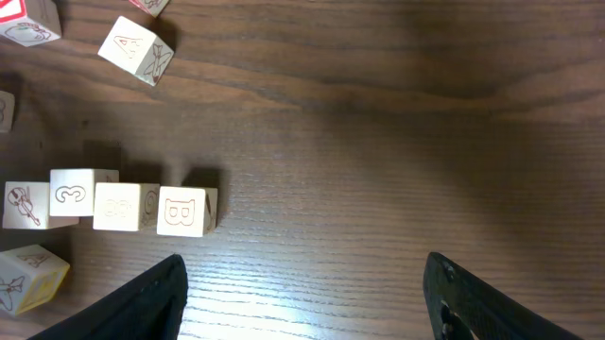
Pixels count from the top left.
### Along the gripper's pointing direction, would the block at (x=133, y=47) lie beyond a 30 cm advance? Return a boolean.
False

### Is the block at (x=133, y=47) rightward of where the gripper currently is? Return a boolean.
False

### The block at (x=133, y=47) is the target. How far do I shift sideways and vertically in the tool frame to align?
Left: 11.0 cm, then up: 6.1 cm

